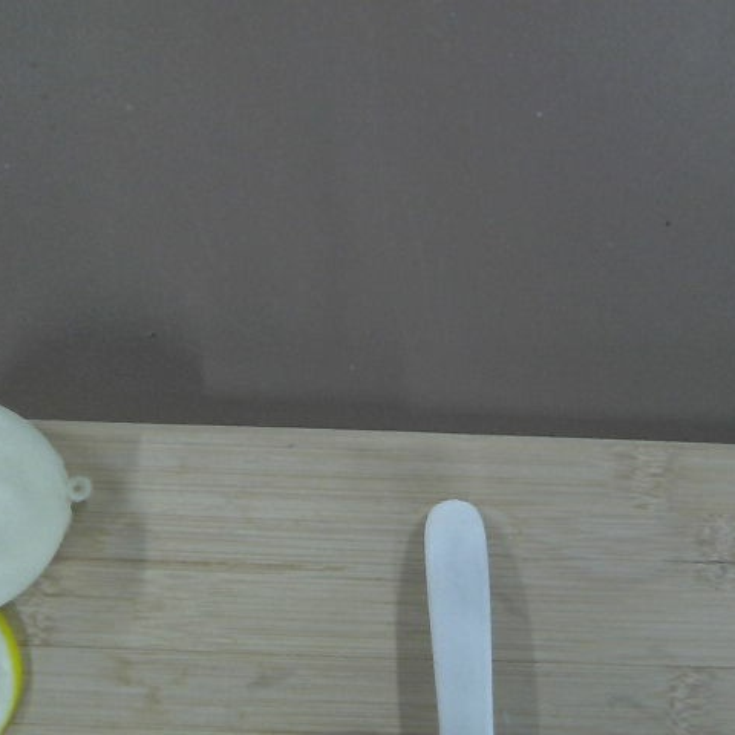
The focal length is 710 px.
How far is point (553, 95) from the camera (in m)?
0.226
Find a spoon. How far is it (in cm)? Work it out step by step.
Pixel: (458, 593)
Endpoints: (430, 620), (488, 616)
Apparent size = √((488 − 430)² + (620 − 616)²) = 58 px
Real size ≈ 1.6 cm
Distance from the camera = focal length × real size / apparent size = 710 × 1.6 / 58 = 19.6 cm
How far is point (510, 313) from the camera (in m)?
0.224
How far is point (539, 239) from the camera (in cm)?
22.5
